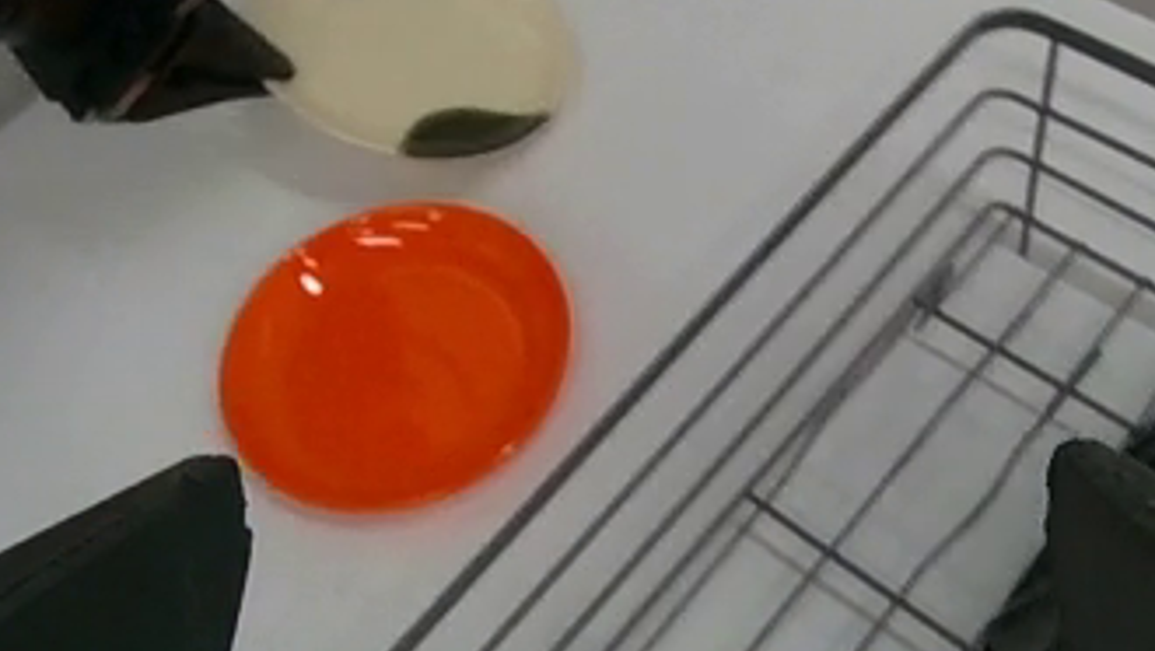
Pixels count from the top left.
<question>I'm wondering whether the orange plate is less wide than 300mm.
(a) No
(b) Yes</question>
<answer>b</answer>
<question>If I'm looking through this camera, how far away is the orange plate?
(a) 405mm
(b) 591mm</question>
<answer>b</answer>
